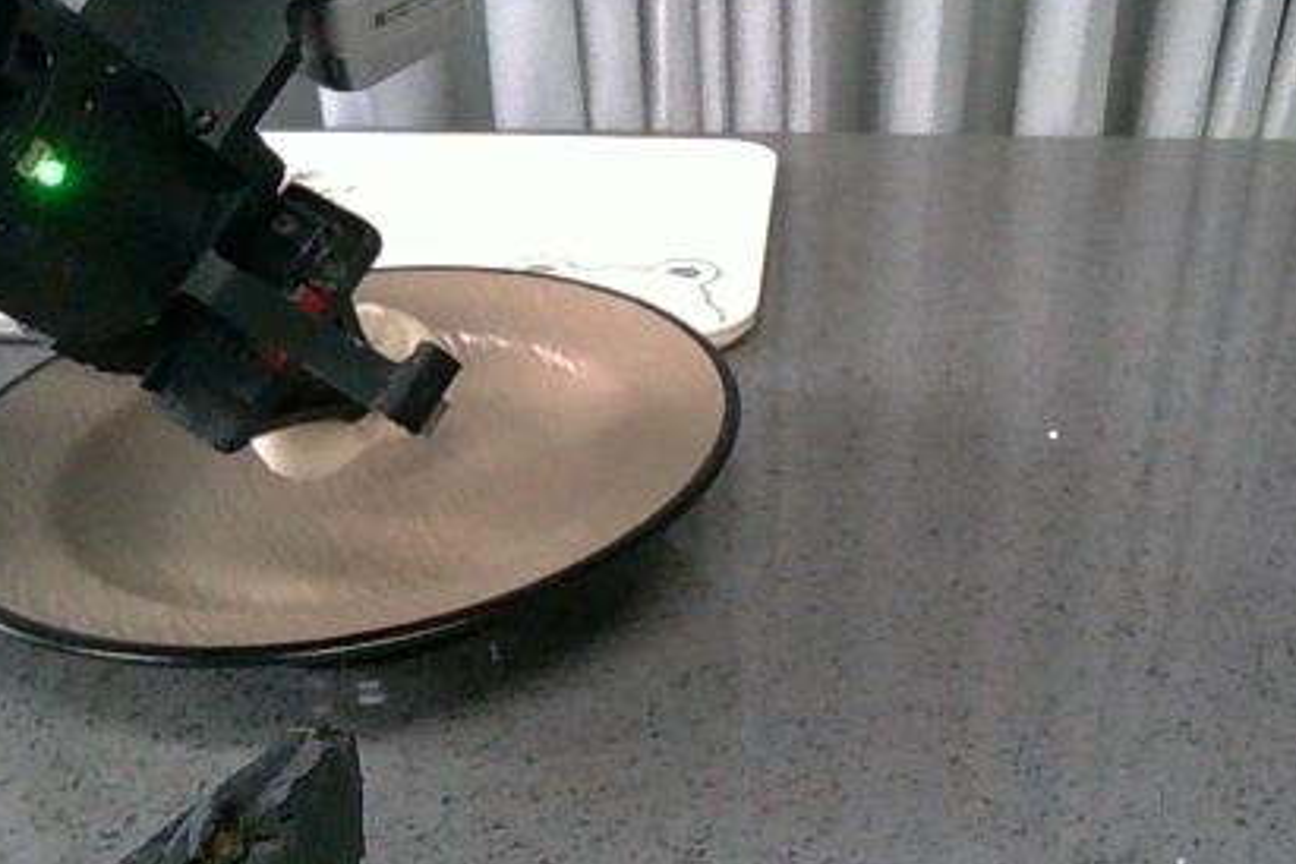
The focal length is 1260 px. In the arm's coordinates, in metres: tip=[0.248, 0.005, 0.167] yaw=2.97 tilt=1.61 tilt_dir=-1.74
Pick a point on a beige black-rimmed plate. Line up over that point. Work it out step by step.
Beige black-rimmed plate: pixel (80, 525)
Where the gripper would land: below the picture
Gap right in the picture: about -0.192 m
Gap up in the picture: about 0.215 m
Picture right, in the arm's axes = (cos(yaw), sin(yaw)) = (cos(2.97), sin(2.97)) = (-0.985, 0.171)
Picture up, in the arm's axes = (-sin(yaw), cos(yaw)) = (-0.171, -0.985)
Move = gap right * picture right + gap up * picture up = -0.192 * (-0.985, 0.171) + 0.215 * (-0.171, -0.985) = (0.152, -0.245) m
Target = tip + move = (0.248, 0.005) + (0.152, -0.245) = (0.400, -0.240) m
Distance to move = sqrt(0.152^2 + (-0.245)^2) = 0.288 m
Lined up already (within 0.02 m)? 0.288 >= 0.02, so no
